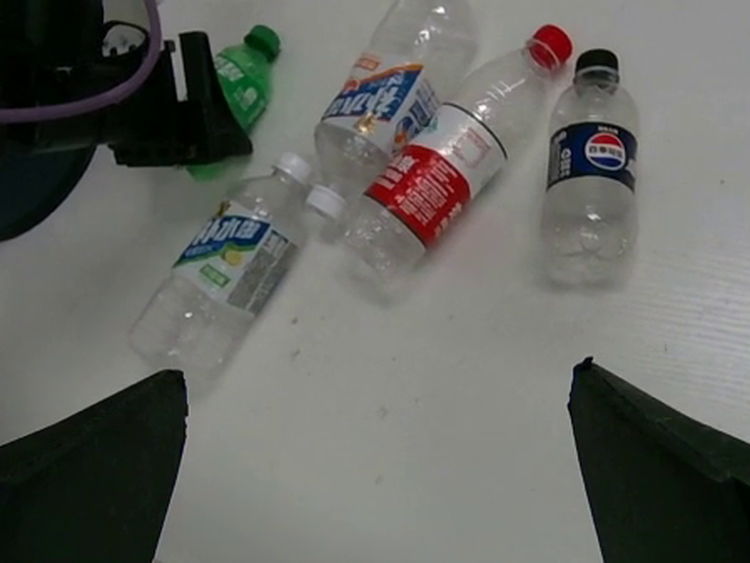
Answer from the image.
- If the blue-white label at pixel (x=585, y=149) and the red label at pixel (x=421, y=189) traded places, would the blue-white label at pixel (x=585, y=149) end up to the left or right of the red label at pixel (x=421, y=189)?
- left
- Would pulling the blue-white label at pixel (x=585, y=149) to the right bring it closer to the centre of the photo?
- no
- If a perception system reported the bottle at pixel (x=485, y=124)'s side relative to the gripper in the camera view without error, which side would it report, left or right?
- right
